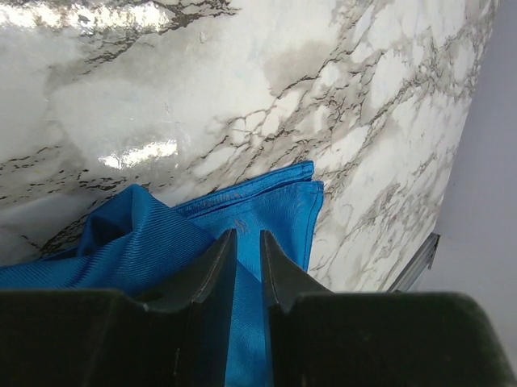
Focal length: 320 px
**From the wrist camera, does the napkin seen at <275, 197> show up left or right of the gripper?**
right

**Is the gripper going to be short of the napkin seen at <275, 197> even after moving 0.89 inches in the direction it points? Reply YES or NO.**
YES

